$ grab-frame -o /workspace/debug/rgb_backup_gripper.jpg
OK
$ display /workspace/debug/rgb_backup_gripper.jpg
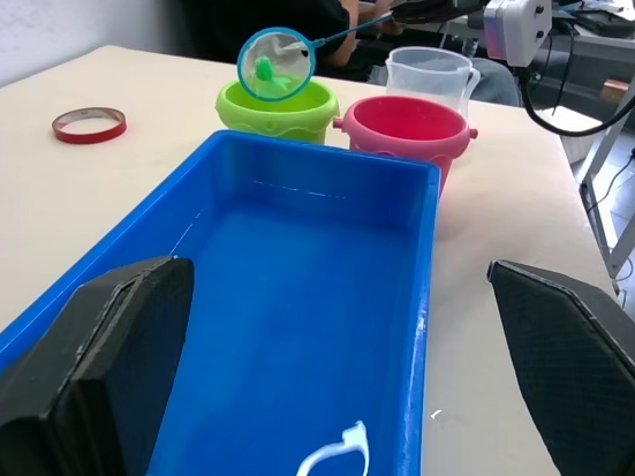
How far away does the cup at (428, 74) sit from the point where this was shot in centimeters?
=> 47.4cm.
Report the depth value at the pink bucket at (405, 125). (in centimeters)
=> 47.9cm.
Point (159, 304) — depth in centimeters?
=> 7.6cm.
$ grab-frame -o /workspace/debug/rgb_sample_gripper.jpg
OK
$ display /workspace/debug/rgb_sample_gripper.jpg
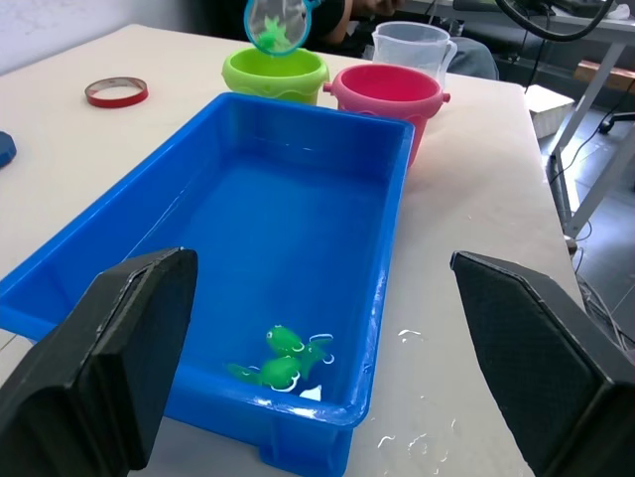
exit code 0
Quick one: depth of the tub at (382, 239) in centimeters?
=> 23.8cm.
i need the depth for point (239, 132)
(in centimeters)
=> 40.7cm.
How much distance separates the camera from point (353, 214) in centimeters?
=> 36.7cm.
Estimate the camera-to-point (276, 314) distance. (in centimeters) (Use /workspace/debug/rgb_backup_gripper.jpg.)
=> 31.3cm.
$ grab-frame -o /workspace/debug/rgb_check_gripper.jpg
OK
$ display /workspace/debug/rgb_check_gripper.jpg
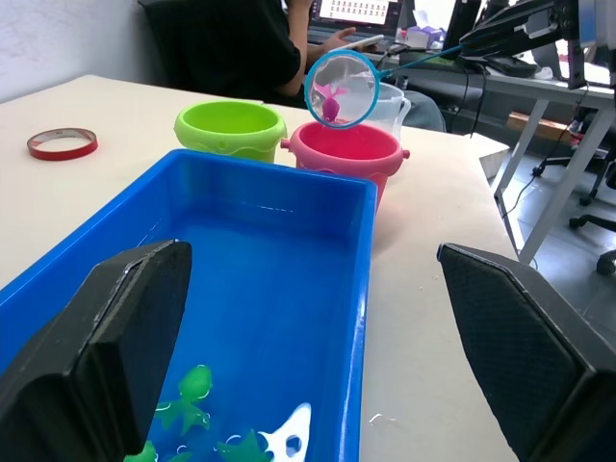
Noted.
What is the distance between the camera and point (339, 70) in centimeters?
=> 37.9cm.
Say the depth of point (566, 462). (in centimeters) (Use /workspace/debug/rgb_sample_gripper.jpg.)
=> 6.1cm.
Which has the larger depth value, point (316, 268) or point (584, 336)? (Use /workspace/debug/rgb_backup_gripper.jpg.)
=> Point (316, 268).
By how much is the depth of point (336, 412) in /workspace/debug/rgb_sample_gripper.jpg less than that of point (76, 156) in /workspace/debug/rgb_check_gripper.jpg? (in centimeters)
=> 35.7cm.
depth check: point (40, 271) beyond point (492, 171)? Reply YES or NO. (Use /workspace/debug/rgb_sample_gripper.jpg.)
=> NO.
